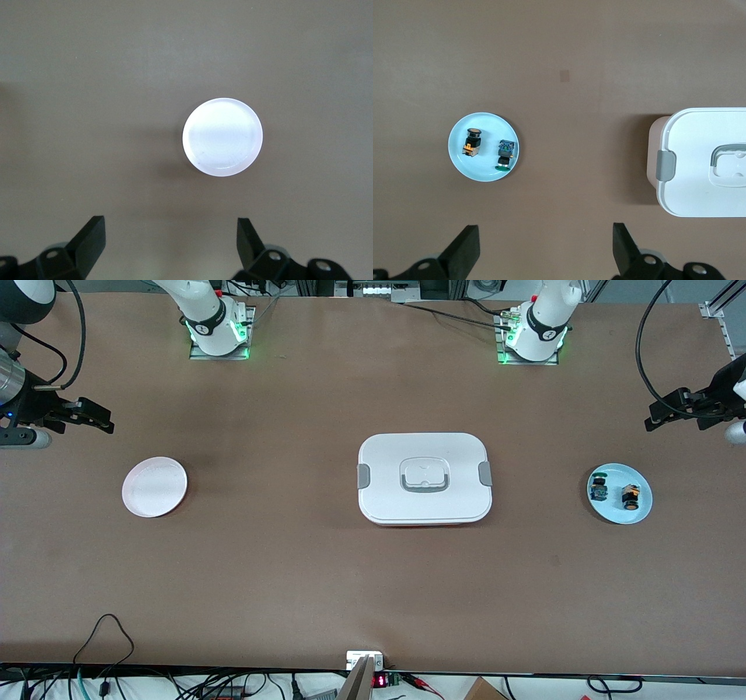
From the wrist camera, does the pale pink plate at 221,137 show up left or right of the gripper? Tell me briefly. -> For alignment with the pale pink plate at 221,137, the direction of travel is right.
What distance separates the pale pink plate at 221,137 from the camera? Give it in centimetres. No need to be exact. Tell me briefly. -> Measured from the camera, the pale pink plate at 221,137 is 53 cm away.
